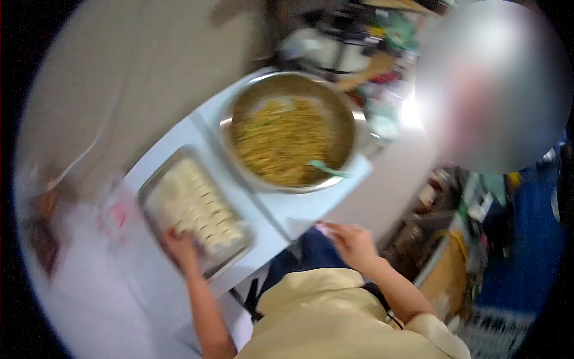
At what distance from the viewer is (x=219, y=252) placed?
439 millimetres

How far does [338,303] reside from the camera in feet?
1.009

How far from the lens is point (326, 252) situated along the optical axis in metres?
0.472

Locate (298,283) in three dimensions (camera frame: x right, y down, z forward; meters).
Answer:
(0.013, 0.214, 0.362)

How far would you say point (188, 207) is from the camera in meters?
0.443

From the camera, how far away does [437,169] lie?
52.23 inches

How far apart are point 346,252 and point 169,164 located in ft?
1.667

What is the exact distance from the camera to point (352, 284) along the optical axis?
0.363 meters

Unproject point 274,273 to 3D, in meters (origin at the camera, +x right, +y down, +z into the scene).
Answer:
(-0.052, 0.259, 0.496)

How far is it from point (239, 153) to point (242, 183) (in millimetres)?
83

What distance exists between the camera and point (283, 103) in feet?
1.772

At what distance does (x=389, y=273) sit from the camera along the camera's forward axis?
0.297 meters

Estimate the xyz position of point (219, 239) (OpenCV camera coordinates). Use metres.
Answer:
(-0.193, 0.141, 0.443)

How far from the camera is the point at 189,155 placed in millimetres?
459
